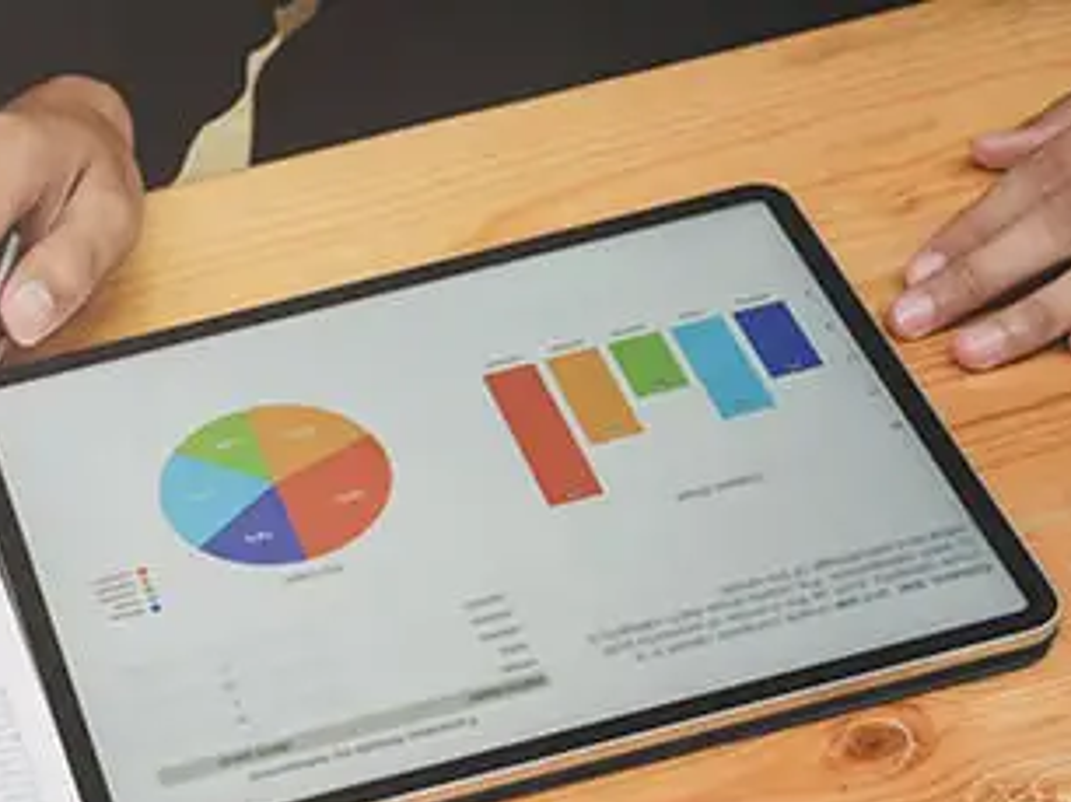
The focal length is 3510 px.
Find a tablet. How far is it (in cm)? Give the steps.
Pixel: (488, 527)
Edges: (15, 600), (960, 453)
Span in pixels = √((960 − 15)² + (600 − 453)²) = 956 px
Real span ≈ 26.9 cm
Depth = focal length × real span / span in pixels = 3510 × 26.9 / 956 = 98.8 cm
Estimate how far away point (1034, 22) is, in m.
1.135
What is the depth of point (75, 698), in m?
0.957
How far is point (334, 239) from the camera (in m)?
1.090
